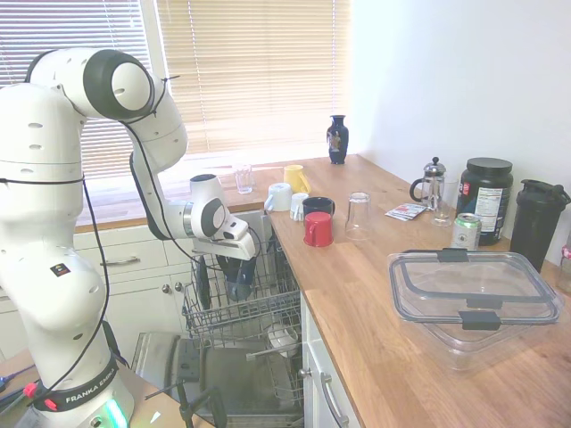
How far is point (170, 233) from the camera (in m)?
0.870
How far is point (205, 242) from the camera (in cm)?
103.5
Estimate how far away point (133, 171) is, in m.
0.782
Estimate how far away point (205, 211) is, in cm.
84.7
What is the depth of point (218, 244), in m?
1.015
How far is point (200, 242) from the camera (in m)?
1.041
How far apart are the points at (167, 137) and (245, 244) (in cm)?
38.4
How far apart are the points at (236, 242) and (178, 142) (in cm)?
34.2
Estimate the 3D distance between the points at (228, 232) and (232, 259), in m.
0.128
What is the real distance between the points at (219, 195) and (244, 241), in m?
0.148
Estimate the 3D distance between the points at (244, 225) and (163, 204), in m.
0.223
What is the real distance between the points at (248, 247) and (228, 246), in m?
0.062
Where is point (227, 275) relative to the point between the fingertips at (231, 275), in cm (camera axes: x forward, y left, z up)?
-0.9, 1.2, 0.2
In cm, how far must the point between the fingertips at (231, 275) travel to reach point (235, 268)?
3.4
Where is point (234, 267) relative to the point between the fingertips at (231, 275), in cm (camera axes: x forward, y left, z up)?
-2.6, -1.2, 2.9
